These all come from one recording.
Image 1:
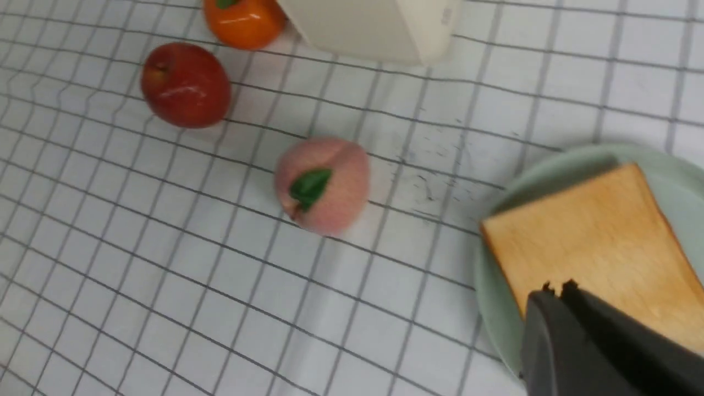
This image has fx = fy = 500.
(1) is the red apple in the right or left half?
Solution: left
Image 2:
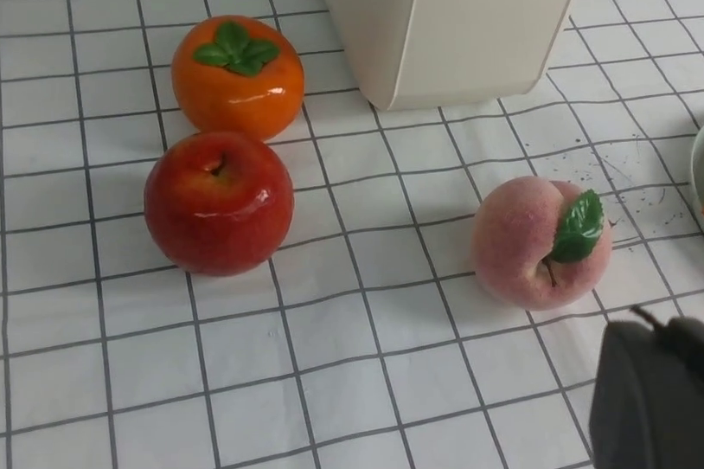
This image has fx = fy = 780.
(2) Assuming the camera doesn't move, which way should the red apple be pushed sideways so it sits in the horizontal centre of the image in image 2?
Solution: right
